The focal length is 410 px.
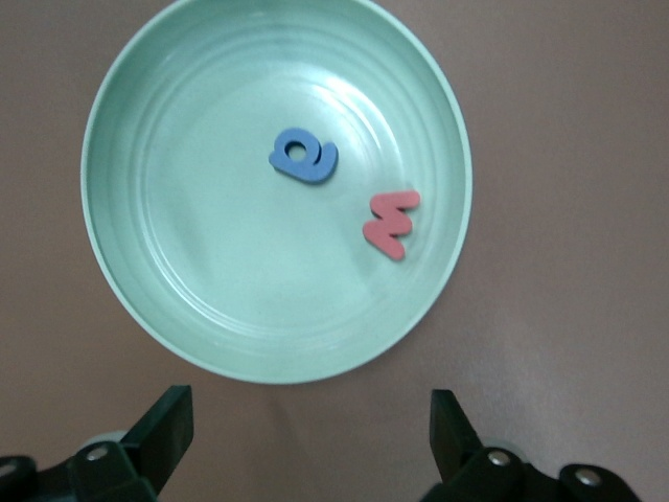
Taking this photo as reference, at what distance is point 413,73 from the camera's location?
0.194 meters

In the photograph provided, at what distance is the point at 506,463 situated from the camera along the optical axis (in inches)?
4.01

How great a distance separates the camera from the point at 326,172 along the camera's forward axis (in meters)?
0.212

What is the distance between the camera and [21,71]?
0.780ft

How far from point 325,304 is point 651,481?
20.3cm

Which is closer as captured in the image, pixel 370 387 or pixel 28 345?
pixel 370 387

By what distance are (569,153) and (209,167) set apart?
7.53 inches

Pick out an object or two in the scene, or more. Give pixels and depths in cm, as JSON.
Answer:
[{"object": "green plate", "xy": [127, 271], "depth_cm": 22.1}, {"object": "blue round-bowled letter", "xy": [304, 157], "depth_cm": 21.2}]

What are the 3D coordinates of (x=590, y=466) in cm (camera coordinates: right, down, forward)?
(6.2, 5.2, 9.9)

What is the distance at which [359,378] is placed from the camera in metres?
0.234

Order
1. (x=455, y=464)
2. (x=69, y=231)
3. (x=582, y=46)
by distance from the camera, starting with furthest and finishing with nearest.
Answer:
(x=69, y=231) → (x=582, y=46) → (x=455, y=464)

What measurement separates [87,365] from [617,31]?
35.1cm

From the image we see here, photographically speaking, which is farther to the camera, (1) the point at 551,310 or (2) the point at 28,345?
(2) the point at 28,345

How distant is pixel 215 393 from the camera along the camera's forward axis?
246mm

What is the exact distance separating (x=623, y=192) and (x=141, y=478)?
237mm

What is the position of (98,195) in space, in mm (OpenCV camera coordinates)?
(-128, -32, 216)

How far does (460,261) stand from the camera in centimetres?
22.0

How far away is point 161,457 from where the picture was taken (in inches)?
4.90
